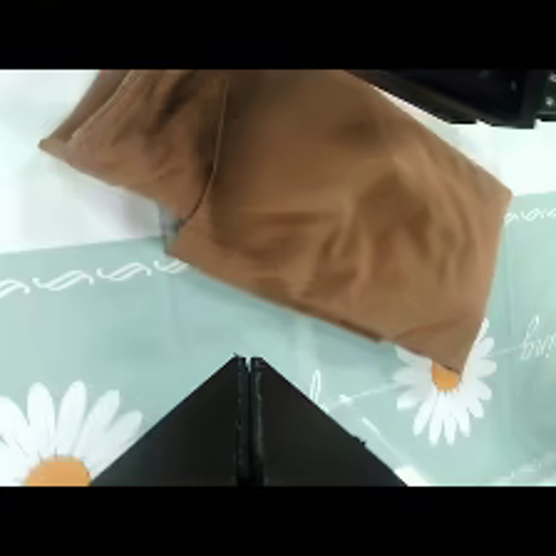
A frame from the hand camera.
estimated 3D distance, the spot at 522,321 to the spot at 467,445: 123 millimetres.
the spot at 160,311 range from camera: 358 millimetres.
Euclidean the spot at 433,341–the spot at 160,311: 208 millimetres.
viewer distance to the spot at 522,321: 529 millimetres.
